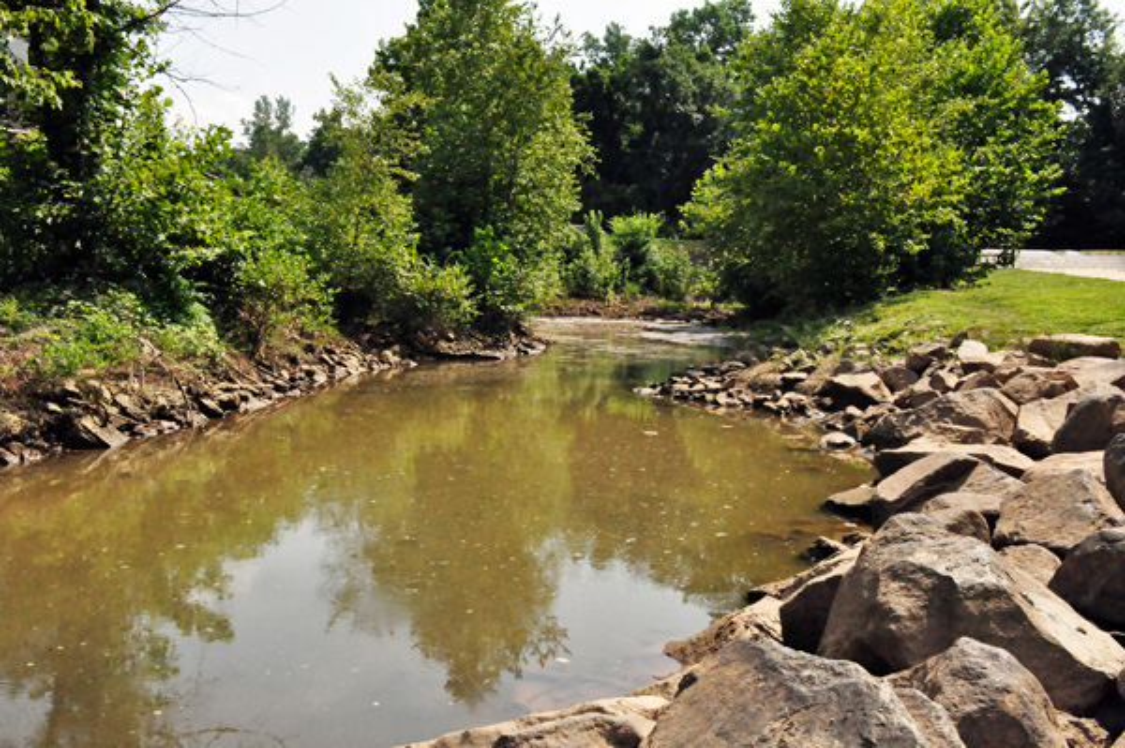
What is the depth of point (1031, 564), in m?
5.457
